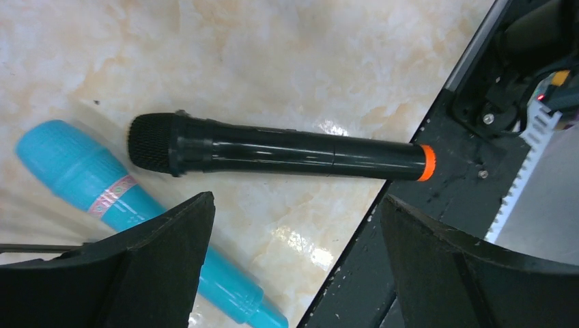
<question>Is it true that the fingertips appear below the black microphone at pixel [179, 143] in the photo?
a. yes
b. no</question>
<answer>a. yes</answer>
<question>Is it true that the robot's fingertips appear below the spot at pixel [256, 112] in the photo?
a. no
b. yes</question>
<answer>b. yes</answer>
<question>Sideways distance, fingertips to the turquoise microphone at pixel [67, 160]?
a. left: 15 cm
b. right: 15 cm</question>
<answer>a. left: 15 cm</answer>
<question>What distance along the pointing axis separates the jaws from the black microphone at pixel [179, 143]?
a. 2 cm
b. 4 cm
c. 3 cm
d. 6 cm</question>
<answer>d. 6 cm</answer>
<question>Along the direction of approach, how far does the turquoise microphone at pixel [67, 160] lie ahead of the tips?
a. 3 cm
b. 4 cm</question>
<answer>b. 4 cm</answer>
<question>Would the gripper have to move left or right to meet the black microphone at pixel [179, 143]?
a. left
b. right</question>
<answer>a. left</answer>
